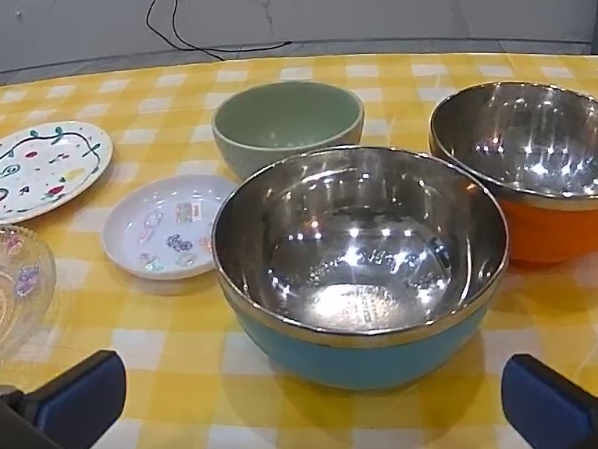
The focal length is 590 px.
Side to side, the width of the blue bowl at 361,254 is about 11.5 cm.
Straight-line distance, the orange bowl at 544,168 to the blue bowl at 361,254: 13.2 cm.
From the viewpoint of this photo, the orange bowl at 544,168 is 32.9 cm away.
